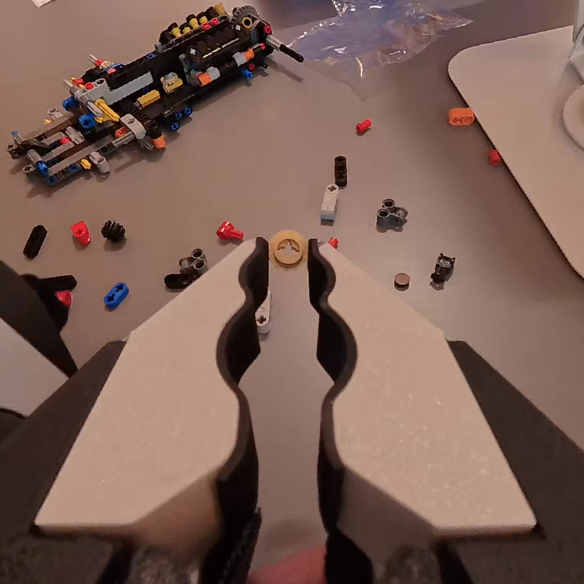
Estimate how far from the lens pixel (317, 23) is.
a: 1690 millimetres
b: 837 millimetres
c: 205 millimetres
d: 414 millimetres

d

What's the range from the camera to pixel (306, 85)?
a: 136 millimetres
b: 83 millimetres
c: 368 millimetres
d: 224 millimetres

c

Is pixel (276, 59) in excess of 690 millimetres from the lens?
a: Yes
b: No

b

